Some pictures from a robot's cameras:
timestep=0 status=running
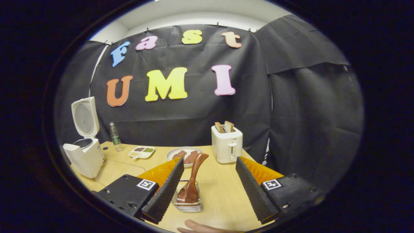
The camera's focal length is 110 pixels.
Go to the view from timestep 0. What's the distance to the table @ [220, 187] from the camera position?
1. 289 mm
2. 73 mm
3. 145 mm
1. 289 mm
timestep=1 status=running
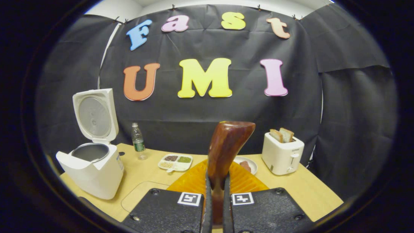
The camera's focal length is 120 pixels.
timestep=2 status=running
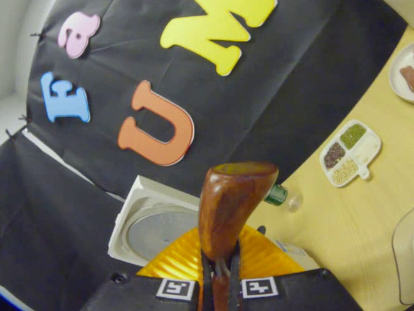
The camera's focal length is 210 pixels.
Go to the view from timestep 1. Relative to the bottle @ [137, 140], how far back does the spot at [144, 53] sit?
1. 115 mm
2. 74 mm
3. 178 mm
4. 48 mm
3. 178 mm
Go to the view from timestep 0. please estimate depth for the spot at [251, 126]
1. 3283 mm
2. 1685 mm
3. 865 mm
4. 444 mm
3. 865 mm
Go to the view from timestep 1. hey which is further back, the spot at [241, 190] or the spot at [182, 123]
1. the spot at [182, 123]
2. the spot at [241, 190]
1. the spot at [182, 123]
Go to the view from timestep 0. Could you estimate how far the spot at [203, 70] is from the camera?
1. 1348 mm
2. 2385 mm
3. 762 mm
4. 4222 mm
3. 762 mm
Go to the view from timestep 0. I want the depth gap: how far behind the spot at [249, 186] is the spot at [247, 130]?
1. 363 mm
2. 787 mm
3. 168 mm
2. 787 mm
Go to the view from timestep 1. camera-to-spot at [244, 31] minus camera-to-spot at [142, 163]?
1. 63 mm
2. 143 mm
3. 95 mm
2. 143 mm
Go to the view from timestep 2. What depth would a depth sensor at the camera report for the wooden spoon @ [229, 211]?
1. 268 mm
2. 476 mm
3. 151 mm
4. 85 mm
4. 85 mm
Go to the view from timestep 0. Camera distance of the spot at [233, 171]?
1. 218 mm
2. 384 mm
2. 384 mm
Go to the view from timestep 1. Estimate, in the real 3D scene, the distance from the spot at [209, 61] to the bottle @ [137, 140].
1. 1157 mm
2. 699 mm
2. 699 mm
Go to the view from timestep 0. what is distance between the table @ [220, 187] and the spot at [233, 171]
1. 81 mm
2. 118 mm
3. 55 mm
2. 118 mm
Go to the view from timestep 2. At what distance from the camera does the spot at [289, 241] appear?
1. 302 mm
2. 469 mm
2. 469 mm
